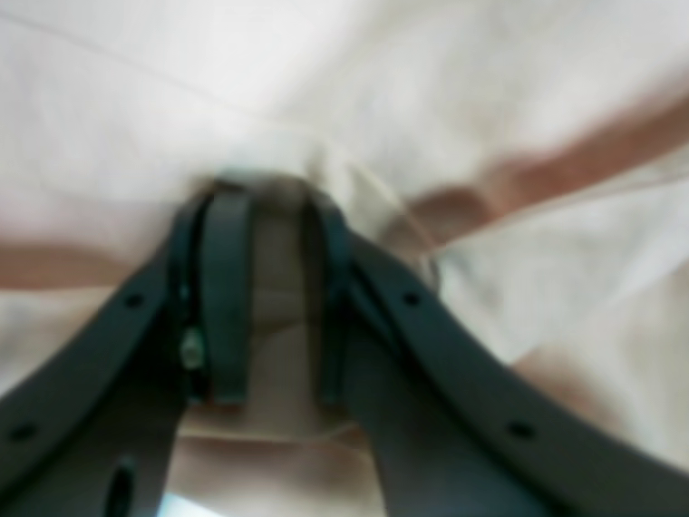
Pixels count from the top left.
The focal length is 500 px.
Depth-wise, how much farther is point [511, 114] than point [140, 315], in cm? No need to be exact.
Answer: around 4 cm
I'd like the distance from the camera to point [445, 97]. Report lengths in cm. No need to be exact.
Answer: around 11 cm
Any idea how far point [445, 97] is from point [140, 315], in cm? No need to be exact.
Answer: around 8 cm
